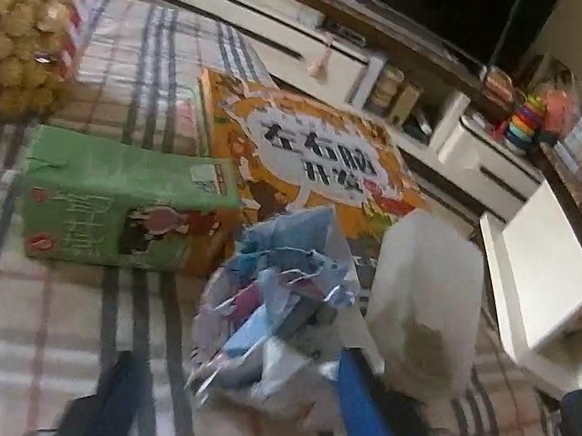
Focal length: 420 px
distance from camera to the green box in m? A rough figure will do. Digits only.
0.14
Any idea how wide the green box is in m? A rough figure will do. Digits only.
0.05
